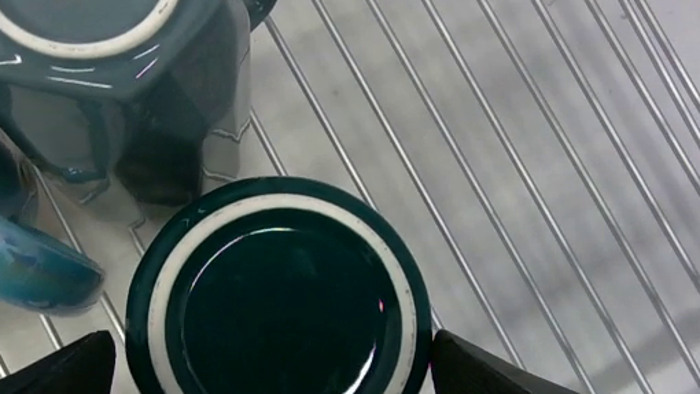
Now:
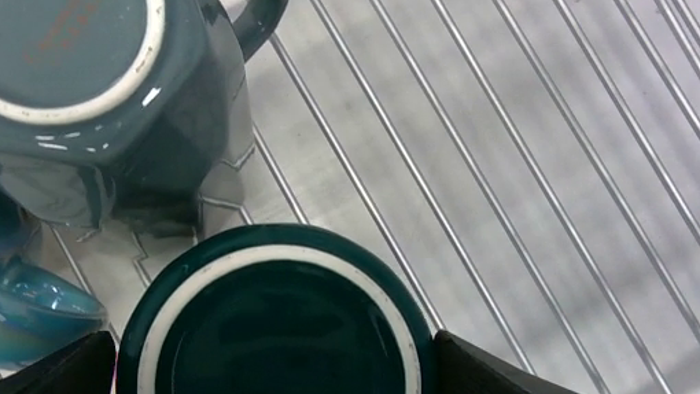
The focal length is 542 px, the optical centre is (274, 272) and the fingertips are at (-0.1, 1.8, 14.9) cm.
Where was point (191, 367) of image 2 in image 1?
[200, 309]
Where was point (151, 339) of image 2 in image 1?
[163, 278]
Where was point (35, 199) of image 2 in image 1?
[46, 141]
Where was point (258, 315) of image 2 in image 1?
[262, 260]
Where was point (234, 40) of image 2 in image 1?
[242, 4]
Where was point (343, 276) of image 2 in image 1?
[345, 225]
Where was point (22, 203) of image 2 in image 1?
[33, 146]
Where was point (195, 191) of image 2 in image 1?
[200, 146]
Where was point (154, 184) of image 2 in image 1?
[164, 129]
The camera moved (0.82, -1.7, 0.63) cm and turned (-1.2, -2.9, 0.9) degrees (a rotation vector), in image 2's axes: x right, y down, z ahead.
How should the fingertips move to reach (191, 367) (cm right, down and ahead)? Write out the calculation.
In image 1: (200, 309)
Lens distortion: small
Without the rotation = (200, 309) rotated by (1.2, 2.9, -0.9) degrees = (228, 298)
Parallax in y = 298 − 367 = -69 px
Pixels from centre = 298 − 272 = 26 px
Depth = (focal length × move down − pixels from centre × move ahead) ÷ parallax = (542 × (-1.7) − 26 × 0.63) ÷ (-69) = (-921.4 − 16.38) ÷ (-69) = -937.78 ÷ (-69) = 13.6 cm
Right of the camera = (x − centre x) × depth ÷ focal length = (191 − 274) × 13.6 ÷ 542 = -2.1 cm
Down from the camera = (y − centre y) × depth ÷ focal length = (367 − 272) × 13.6 ÷ 542 = 2.4 cm
From the fingertips = (right, down, depth) − fingertips = (-2.1, 2.4, 13.6) − (-0.1, 1.8, 14.9) = (-2.0, 0.6, -1.3) cm
Would closing now pinch that exact spot? yes
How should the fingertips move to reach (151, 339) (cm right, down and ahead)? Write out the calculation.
In image 1: (163, 278)
Lens distortion: small
Without the rotation = (163, 278) rotated by (1.2, 2.9, -0.9) degrees = (191, 268)
Parallax in y = 268 − 339 = -71 px
Pixels from centre = 268 − 272 = -4 px
Depth = (focal length × move down − pixels from centre × move ahead) ÷ parallax = (542 × (-1.7) − (-4) × 0.63) ÷ (-71) = (-921.4 − (-2.52)) ÷ (-71) = -918.88 ÷ (-71) = 12.9 cm
Right of the camera = (x − centre x) × depth ÷ focal length = (151 − 274) × 12.9 ÷ 542 = -2.9 cm
Down from the camera = (y − centre y) × depth ÷ focal length = (339 − 272) × 12.9 ÷ 542 = 1.6 cm
From the fingertips = (right, down, depth) − fingertips = (-2.9, 1.6, 12.9) − (-0.1, 1.8, 14.9) = (-2.8, -0.2, -2.0) cm
Would closing now pinch that exact spot? maybe
